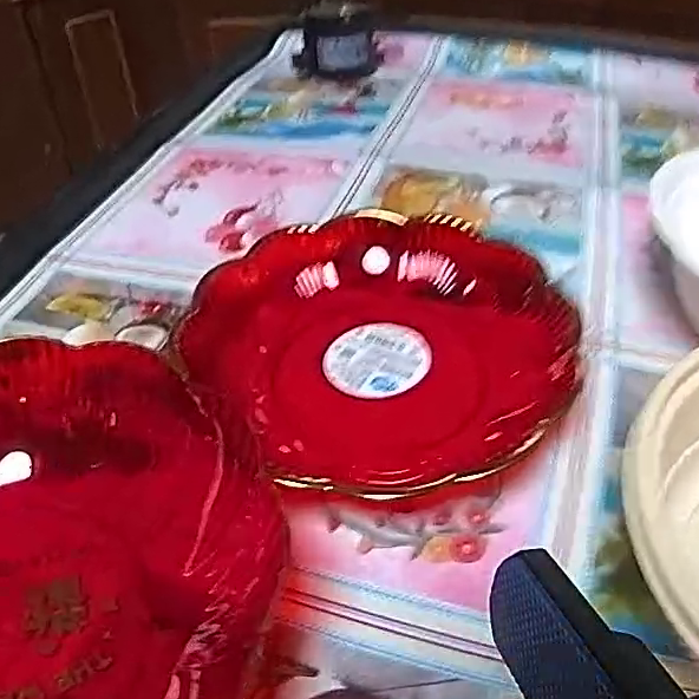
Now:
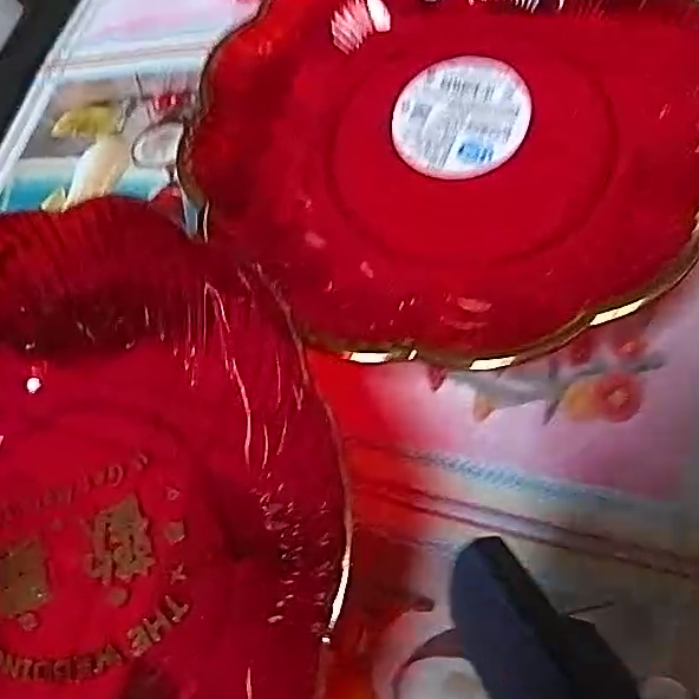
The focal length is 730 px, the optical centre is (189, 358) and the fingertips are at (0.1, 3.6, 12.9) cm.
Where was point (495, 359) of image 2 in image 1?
[378, 513]
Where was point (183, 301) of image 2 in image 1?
[160, 434]
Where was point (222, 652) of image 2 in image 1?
[137, 697]
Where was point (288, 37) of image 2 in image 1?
[265, 278]
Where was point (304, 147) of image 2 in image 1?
[259, 358]
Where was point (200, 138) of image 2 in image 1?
[187, 331]
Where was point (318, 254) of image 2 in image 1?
[259, 428]
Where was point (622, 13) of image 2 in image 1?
[508, 308]
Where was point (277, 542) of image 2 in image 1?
[208, 616]
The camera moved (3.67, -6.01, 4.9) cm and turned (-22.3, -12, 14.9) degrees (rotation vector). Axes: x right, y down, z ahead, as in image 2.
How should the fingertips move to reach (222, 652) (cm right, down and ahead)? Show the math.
Match in image 1: (137, 697)
Lens distortion: significant, but it mostly cancels in the depth
Corrected for the turn = (137, 697) rotated by (22.3, 12, -14.9) degrees = (336, 379)
Disparity in y = 379 − 652 = -273 px
Pixels from centre = 379 − 358 = 21 px
Depth = (focal length × move down − pixels from centre × move ahead) ÷ disparity = (730 × (-6.01) − 21 × 4.9) ÷ (-273) = (-4387.3 − 102.9) ÷ (-273) = -4490.2 ÷ (-273) = 16.4 cm
Right of the camera ≈ 0.8 cm
Down from the camera ≈ 7.0 cm
From the fingertips = (right, down, depth) − fingertips = (0.8, 7.0, 16.4) − (0.1, 3.6, 12.9) = (0.7, 3.4, 3.5) cm
Between the fingers? no
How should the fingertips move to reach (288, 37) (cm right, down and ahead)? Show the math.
Match in image 1: (265, 278)
Lens distortion: too large to triangulate
Estimated depth ≈ 21.1 cm
Right of the camera ≈ 3.1 cm
Down from the camera ≈ -10.0 cm
From the fingertips = (right, down, depth) − fingertips = (3.1, -10.0, 21.1) − (0.1, 3.6, 12.9) = (3.0, -13.6, 8.2) cm
Between the fingers? no
